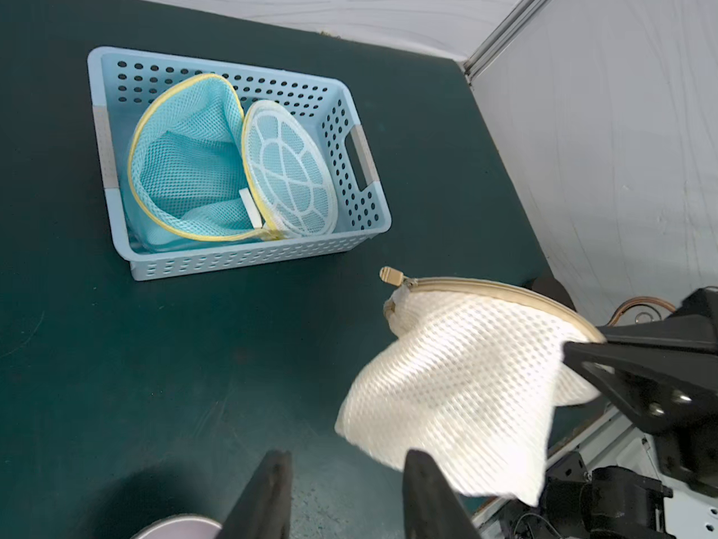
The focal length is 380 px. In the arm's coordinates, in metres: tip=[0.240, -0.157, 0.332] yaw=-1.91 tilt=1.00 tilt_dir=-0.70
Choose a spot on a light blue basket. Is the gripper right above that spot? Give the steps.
Light blue basket: at (131, 76)
Where the gripper would land: (183, 455)
Error right in the picture ≈ -0.114 m
Error up in the picture ≈ 0.333 m
Picture right, in the arm's axes = (cos(yaw), sin(yaw)) = (cos(-1.91), sin(-1.91)) = (-0.333, -0.943)
Picture up, in the arm's axes = (-sin(yaw), cos(yaw)) = (0.943, -0.333)
Move = error right * picture right + error up * picture up = -0.114 * (-0.333, -0.943) + 0.333 * (0.943, -0.333) = (0.352, -0.003) m
Goal = tip + move = (0.240, -0.157) + (0.352, -0.003) = (0.592, -0.160) m
Distance to move = sqrt(0.352^2 + (-0.003)^2) = 0.352 m
Lined up (within 0.02 m)? 0.352 >= 0.02, so no
